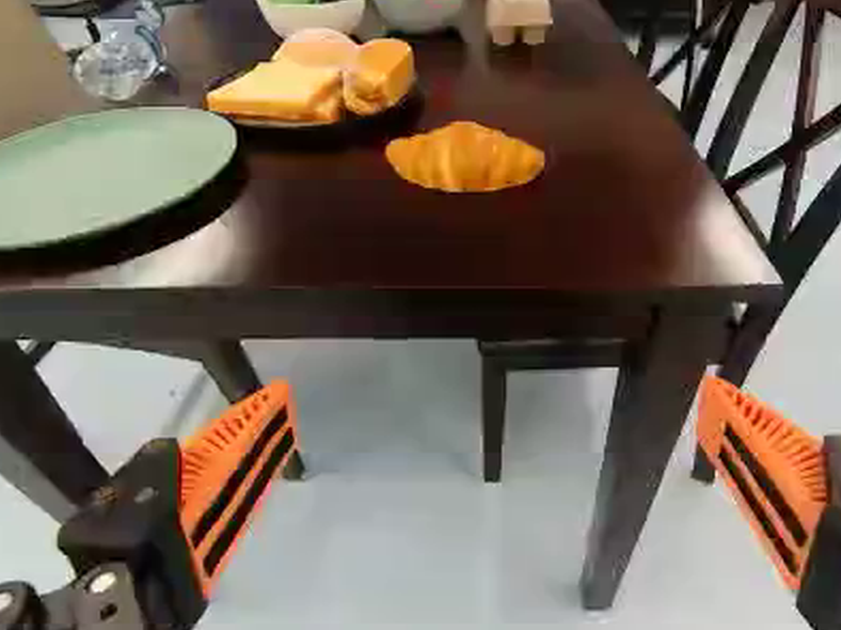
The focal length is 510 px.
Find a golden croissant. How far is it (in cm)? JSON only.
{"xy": [466, 159], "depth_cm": 43.8}
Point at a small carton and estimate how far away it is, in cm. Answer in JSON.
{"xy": [519, 11], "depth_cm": 75.3}
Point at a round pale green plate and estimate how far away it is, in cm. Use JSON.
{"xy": [82, 182], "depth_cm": 46.0}
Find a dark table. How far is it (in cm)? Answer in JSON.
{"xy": [498, 250], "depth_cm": 38.9}
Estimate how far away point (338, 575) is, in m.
0.86
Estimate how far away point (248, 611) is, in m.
0.81
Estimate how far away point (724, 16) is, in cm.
97.8
